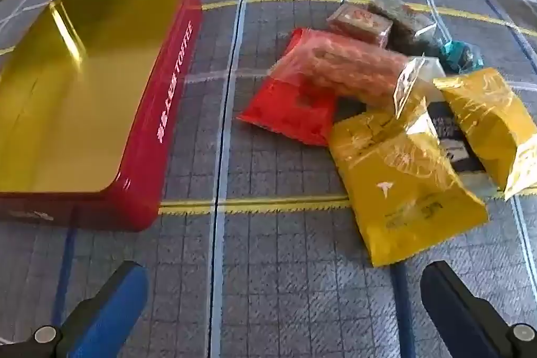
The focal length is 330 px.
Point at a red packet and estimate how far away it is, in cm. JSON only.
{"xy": [299, 110], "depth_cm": 21.5}
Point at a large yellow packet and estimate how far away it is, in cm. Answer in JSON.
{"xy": [495, 122], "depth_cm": 17.5}
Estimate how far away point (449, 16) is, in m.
0.299
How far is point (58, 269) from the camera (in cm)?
17.0
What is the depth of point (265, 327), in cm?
15.5
